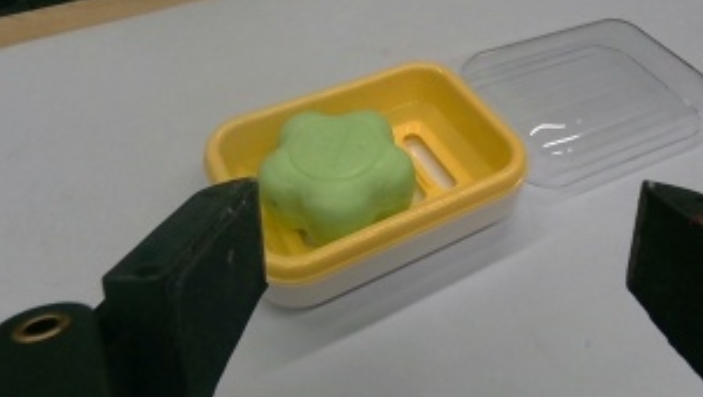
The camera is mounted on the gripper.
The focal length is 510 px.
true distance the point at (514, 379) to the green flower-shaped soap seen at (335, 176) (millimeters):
105
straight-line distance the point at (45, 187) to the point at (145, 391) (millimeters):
235
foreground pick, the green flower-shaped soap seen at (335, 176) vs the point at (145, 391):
point at (145, 391)
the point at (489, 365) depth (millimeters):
196
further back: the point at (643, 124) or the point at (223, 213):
point at (643, 124)
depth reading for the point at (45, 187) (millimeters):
266
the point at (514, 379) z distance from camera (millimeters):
192
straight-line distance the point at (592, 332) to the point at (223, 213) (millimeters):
176
